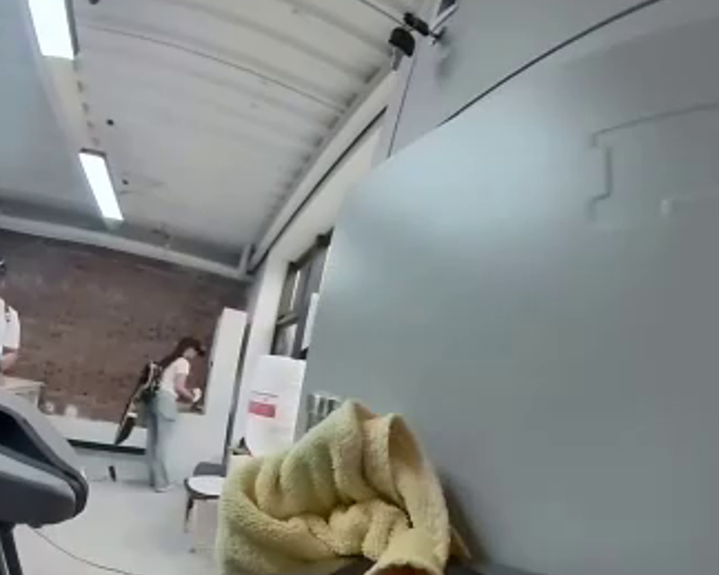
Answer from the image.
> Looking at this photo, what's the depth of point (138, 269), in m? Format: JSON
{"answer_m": 4.176}
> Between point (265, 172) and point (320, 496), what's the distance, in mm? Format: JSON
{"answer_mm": 3220}
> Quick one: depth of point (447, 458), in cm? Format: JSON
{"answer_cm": 10.7}
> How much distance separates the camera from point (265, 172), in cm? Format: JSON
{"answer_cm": 301.8}
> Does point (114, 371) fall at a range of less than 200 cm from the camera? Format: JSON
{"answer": false}
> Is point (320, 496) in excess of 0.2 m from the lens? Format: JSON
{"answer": false}
